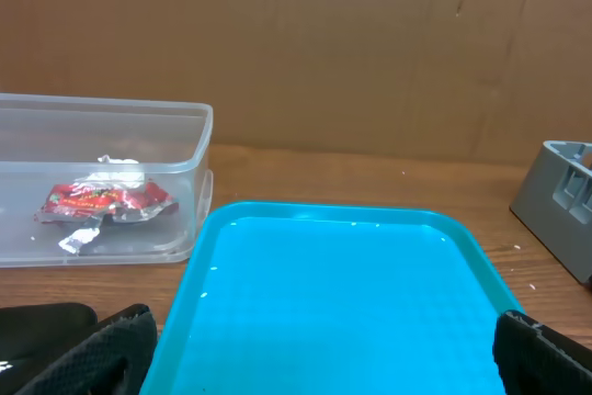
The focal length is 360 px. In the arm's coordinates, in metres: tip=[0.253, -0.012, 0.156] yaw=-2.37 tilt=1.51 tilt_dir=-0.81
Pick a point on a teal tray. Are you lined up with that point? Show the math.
Teal tray: pixel (343, 300)
Where the gripper would land if lowered vertically: below the picture
Error right in the picture ≈ 0.036 m
Error up in the picture ≈ 0.172 m
Picture right, in the arm's axes = (cos(yaw), sin(yaw)) = (cos(-2.37), sin(-2.37)) = (-0.717, -0.697)
Picture up, in the arm's axes = (-sin(yaw), cos(yaw)) = (0.697, -0.717)
Move = error right × picture right + error up × picture up = 0.036 × (-0.717, -0.697) + 0.172 × (0.697, -0.717) = (0.094, -0.148) m
Target = tip + move = (0.253, -0.012) + (0.094, -0.148) = (0.347, -0.160) m
Length of the move = √(0.094² + (-0.148)²) = 0.175 m
Lined up (within 0.02 m)? 0.175 ≥ 0.02, so no
